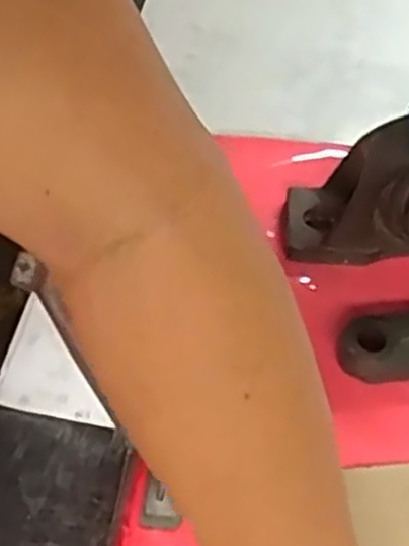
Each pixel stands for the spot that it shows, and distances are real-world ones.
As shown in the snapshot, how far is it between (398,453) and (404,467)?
1.0 cm

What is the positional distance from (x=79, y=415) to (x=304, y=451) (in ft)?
0.852

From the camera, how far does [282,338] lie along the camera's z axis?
0.908 ft

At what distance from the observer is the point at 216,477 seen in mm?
278

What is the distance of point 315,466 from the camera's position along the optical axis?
291 millimetres

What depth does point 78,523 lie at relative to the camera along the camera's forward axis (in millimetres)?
479

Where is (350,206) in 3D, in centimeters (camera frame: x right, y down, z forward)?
(10.3, -4.7, 52.2)

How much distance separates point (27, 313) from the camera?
1.773 ft

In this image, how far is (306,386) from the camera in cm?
28.8

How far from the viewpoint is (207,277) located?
25.7cm

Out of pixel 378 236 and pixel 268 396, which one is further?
pixel 378 236

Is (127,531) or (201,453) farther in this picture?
(127,531)

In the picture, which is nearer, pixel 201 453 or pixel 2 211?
pixel 2 211

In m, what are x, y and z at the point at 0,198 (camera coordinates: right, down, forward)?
(-0.064, -0.024, 0.242)

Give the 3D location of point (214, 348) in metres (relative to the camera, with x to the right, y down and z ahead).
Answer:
(0.004, 0.026, 0.265)

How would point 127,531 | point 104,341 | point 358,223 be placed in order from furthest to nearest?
1. point 358,223
2. point 127,531
3. point 104,341

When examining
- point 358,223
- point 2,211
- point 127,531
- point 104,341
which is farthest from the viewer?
point 358,223

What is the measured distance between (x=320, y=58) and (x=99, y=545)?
0.483 meters

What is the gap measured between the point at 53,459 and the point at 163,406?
0.810 feet

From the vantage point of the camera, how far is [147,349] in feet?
0.882

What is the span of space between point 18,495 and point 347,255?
0.904 feet

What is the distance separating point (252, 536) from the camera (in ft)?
0.942

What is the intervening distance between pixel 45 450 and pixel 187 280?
284 mm
